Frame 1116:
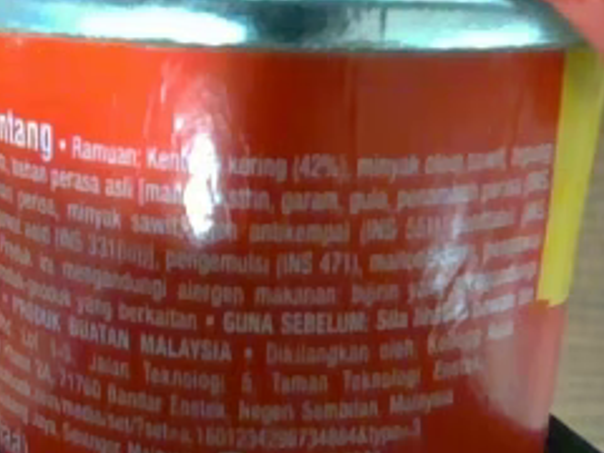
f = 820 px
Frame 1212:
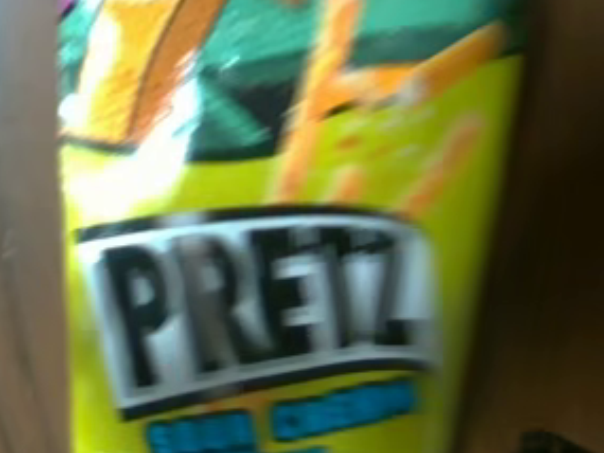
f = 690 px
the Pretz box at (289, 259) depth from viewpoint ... 0.118 m
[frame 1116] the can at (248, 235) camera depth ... 0.058 m
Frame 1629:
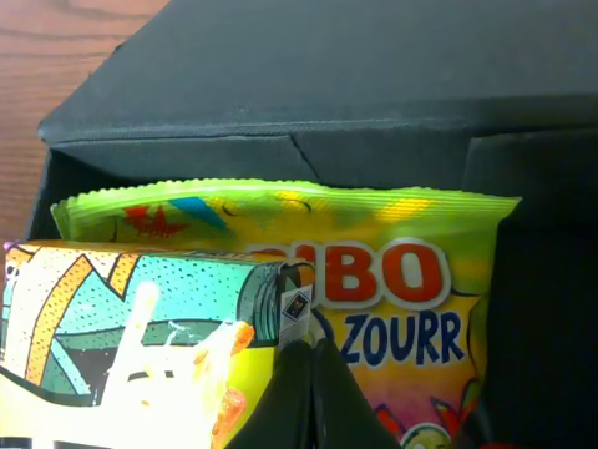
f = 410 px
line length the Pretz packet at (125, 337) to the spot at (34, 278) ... 0.027 m
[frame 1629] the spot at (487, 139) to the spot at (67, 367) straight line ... 0.105 m
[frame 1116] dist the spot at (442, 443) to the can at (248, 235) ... 0.025 m
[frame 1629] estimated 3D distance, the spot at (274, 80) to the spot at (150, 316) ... 0.067 m
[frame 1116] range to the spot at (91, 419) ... 0.064 m
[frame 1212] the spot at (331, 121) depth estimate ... 0.111 m
